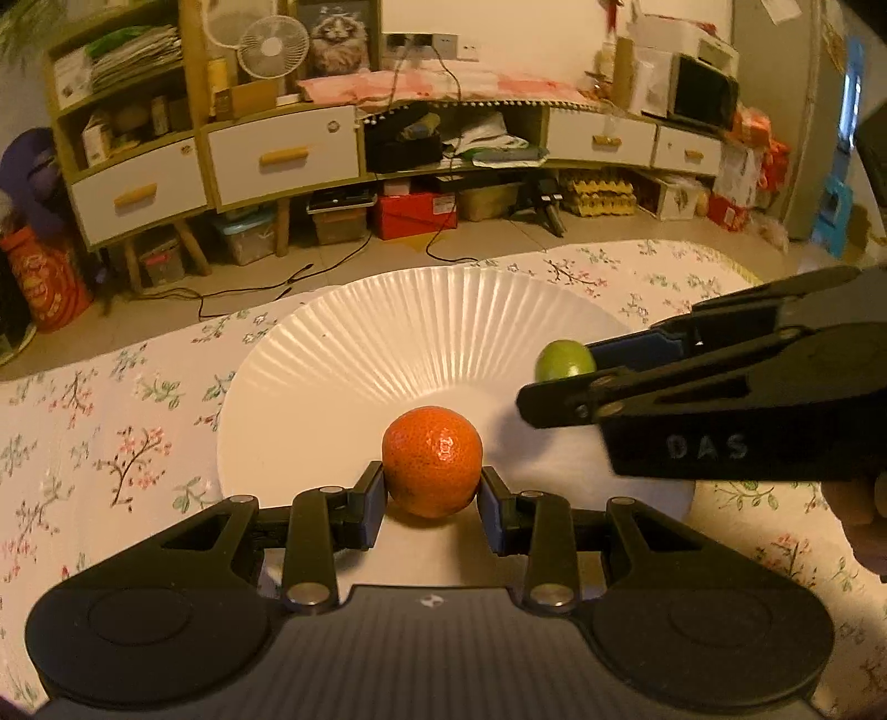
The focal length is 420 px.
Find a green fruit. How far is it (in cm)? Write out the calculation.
Pixel: (564, 360)
Endpoints: (535, 364), (591, 353)
Span in the image = sqrt((591 - 535)**2 + (364 - 353)**2) = 57 px
True span ~ 2.4 cm
Depth = focal length * true span / span in the image = 420 * 2.4 / 57 = 17.7 cm
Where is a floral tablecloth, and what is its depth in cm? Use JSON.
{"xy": [111, 443], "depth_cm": 19.3}
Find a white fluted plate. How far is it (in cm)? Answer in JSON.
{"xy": [355, 355], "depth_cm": 21.7}
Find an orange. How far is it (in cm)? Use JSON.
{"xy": [433, 461], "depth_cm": 13.4}
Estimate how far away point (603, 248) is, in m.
0.355
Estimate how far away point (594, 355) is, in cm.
17.2
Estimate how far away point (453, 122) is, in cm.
96.9
